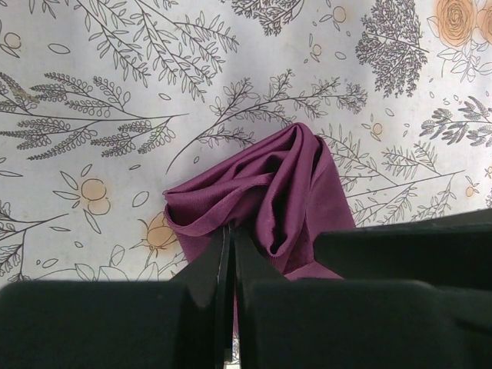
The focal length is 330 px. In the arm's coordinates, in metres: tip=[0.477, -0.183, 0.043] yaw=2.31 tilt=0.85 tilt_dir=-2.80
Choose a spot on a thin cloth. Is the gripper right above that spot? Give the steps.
Thin cloth: pixel (270, 190)
Where the gripper would land: (212, 218)
Offset right in the image ~ 0.016 m
Offset up in the image ~ 0.018 m
Image right, in the arm's axes = (cos(yaw), sin(yaw)) = (cos(2.31), sin(2.31)) = (-0.674, 0.739)
Image up, in the arm's axes = (-sin(yaw), cos(yaw)) = (-0.739, -0.674)
Move = offset right * image right + offset up * image up = 0.016 * (-0.674, 0.739) + 0.018 * (-0.739, -0.674) = (-0.024, 0.000) m
New position = tip + move = (0.477, -0.183) + (-0.024, 0.000) = (0.453, -0.183) m
Distance to move = sqrt((-0.024)**2 + 0.000**2) = 0.024 m
Lined up (within 0.02 m)? 0.024 >= 0.02, so no
